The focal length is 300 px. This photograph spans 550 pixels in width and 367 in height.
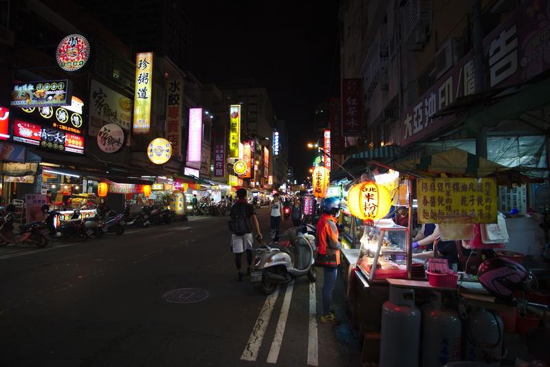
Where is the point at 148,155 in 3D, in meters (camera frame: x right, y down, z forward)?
(-8.94, -1.97, 21.58)

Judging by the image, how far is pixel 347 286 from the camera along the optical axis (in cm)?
567

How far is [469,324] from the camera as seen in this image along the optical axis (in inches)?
136

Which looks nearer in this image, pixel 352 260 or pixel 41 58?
pixel 352 260

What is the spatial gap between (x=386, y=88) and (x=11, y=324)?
15348 millimetres

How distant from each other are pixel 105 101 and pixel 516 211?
22.4 meters

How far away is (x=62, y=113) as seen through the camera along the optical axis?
56.4ft

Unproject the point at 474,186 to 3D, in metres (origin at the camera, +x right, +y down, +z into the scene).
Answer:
(2.54, 0.04, 3.88)

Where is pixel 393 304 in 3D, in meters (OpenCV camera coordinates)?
(1.38, 1.41, 3.54)

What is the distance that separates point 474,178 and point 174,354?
4.51m

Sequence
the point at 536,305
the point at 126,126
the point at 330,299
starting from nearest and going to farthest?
the point at 536,305
the point at 330,299
the point at 126,126

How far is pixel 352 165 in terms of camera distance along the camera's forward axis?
1348 centimetres

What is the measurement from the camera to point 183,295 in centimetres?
634

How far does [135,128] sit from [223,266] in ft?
57.0

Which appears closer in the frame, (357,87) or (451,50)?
(451,50)

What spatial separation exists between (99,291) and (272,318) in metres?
3.89

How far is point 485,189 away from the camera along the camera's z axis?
152 inches

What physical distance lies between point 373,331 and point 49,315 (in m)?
5.24

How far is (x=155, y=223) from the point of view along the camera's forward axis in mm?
20688

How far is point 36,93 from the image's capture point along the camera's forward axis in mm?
13711

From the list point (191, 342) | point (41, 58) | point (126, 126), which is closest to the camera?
point (191, 342)

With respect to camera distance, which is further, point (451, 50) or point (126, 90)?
point (126, 90)

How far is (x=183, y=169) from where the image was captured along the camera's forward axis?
32719 millimetres
